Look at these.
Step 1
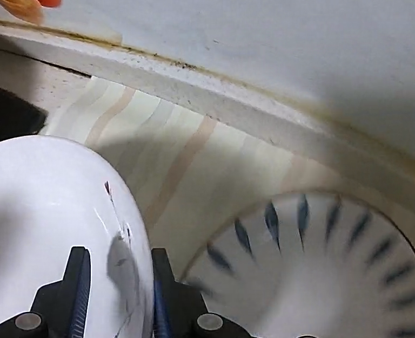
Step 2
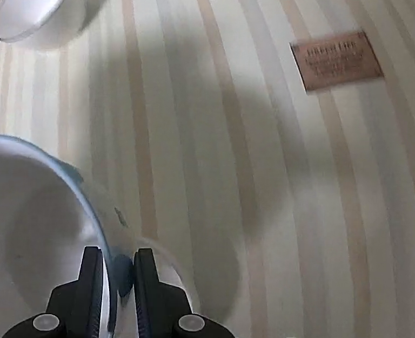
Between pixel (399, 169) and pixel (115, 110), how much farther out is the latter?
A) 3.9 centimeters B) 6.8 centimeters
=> B
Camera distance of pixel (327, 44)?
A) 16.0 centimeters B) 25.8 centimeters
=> B
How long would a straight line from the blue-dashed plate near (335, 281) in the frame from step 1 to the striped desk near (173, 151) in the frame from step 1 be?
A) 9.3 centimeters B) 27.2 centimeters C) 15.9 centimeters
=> C
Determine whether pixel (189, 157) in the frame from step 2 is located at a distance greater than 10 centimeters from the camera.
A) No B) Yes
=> B
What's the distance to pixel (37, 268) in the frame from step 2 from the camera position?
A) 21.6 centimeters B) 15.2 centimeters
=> B
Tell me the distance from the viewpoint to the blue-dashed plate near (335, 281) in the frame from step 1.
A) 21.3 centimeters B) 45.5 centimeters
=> A
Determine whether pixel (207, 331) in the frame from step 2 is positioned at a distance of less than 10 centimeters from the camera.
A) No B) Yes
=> B
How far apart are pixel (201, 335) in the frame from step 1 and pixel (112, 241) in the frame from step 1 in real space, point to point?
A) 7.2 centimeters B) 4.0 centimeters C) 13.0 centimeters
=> A
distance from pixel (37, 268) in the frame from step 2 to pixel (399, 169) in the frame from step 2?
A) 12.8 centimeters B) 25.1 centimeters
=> B
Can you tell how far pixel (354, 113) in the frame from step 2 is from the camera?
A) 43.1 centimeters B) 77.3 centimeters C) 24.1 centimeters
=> C
